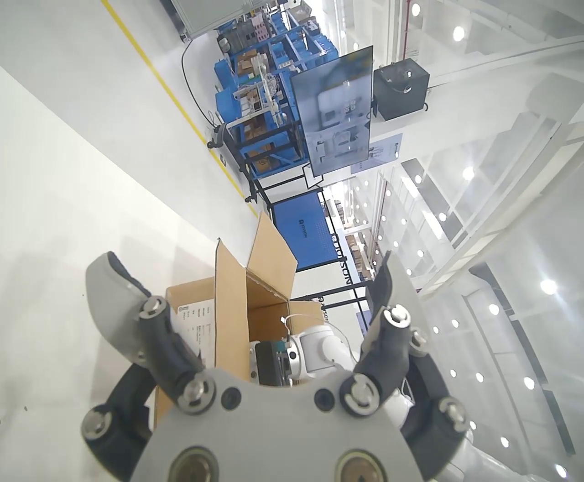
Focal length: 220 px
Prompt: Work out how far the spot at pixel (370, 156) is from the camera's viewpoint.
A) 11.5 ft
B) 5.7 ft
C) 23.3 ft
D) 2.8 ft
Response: A

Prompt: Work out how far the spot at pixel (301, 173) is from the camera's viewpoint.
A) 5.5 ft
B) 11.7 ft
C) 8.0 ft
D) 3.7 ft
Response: B

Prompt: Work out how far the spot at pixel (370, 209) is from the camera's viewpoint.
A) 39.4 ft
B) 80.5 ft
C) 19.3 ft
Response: C

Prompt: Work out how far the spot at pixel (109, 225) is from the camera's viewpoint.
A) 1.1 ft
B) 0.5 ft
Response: A

